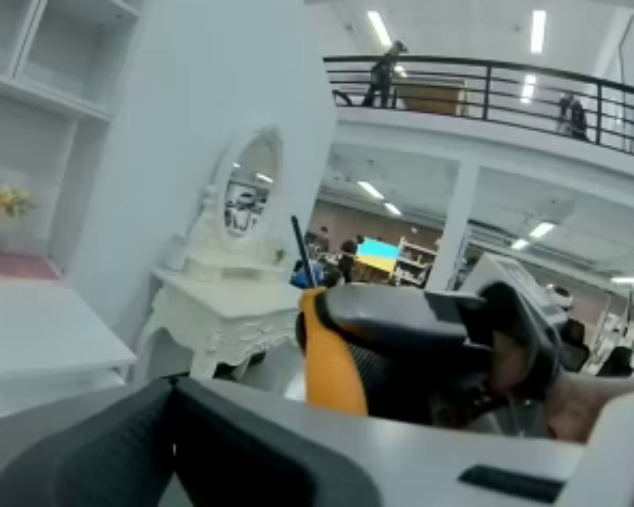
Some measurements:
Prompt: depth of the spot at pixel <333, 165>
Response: 566.1 centimeters

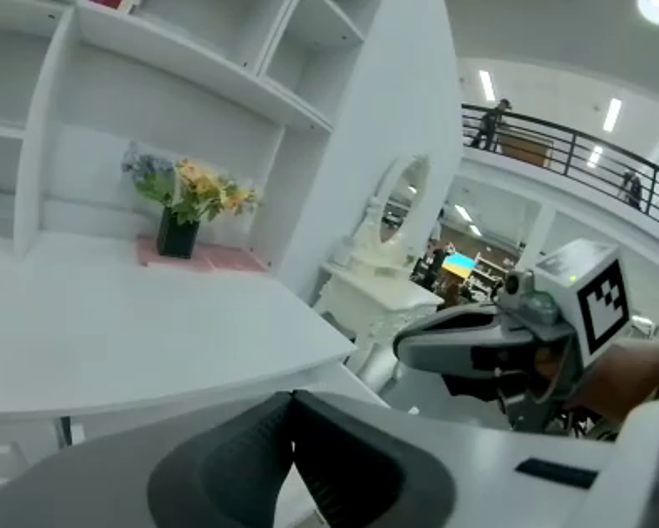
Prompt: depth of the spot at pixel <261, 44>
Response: 47.9 centimeters

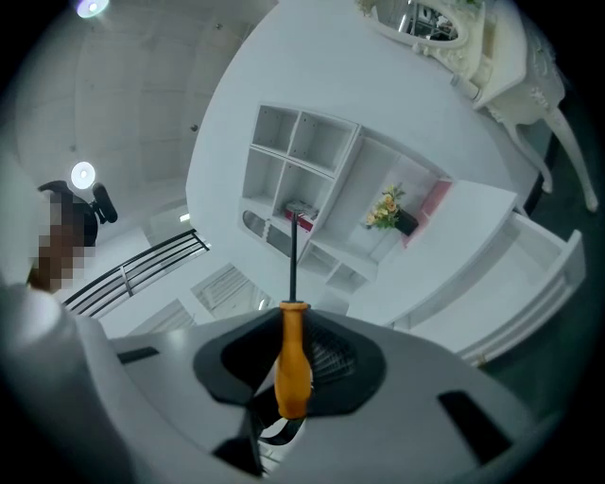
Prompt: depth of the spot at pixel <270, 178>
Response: 115.9 centimeters

